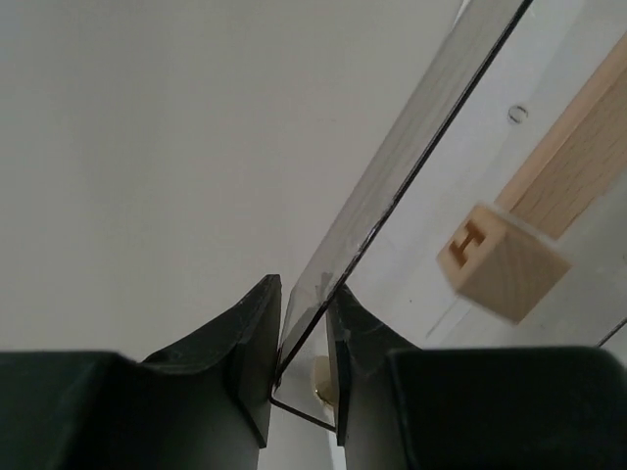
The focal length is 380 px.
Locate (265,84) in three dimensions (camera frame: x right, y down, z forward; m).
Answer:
(-0.042, -0.127, 0.312)

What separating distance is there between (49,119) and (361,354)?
340 mm

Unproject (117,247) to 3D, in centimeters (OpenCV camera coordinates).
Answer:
(-21.3, 0.7, 40.7)

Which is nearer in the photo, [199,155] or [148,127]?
[148,127]

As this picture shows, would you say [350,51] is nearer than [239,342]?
No

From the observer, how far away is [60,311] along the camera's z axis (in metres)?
0.46

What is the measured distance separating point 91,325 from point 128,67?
13.85 inches

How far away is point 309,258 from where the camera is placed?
0.47m

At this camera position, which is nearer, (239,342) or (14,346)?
(239,342)

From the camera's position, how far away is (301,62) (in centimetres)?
30.5

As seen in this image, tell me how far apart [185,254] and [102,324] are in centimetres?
17.3

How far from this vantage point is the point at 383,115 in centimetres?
35.1

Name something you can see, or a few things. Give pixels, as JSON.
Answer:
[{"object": "clear plastic box", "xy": [411, 165]}, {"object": "wood blocks", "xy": [505, 263]}]

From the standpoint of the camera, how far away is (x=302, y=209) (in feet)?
1.36

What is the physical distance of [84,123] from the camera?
309 mm

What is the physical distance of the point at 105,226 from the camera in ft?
1.26

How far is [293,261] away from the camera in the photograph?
0.47 meters

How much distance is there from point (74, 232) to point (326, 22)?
12.27 inches
